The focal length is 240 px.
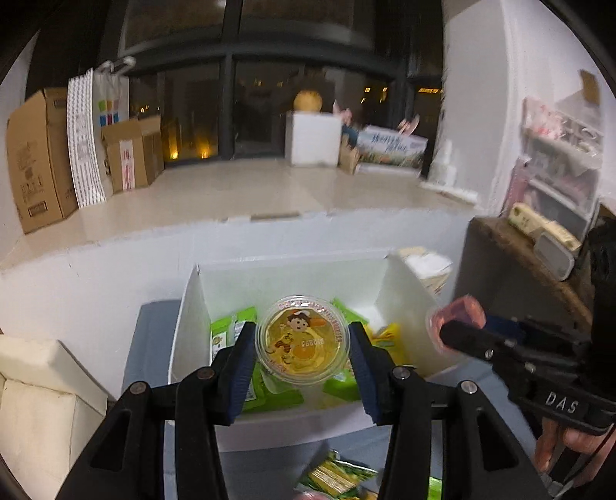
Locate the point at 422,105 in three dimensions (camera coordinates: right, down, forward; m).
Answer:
(0.503, -0.678, 0.734)

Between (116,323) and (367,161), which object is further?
(367,161)

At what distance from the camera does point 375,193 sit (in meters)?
0.54

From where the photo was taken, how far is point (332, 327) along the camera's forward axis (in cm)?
11.9

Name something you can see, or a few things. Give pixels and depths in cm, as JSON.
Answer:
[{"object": "round yellow jelly cup", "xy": [302, 337], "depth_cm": 11.4}, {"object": "open white box", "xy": [189, 327], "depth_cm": 22.8}]

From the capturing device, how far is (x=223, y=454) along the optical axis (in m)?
0.19

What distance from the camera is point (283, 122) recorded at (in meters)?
0.78

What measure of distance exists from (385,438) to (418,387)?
22.7 centimetres

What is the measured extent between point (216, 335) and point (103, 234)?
297mm

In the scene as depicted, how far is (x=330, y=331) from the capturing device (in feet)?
0.39

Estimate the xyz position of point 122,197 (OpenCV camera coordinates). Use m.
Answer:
(-0.488, -0.187, 0.482)

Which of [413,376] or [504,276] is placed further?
[504,276]

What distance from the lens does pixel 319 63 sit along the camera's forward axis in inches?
25.52

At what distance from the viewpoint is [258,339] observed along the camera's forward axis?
0.373 feet

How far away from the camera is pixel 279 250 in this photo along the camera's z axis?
0.43 m

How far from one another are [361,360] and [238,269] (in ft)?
0.77

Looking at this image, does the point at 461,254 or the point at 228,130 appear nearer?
the point at 461,254
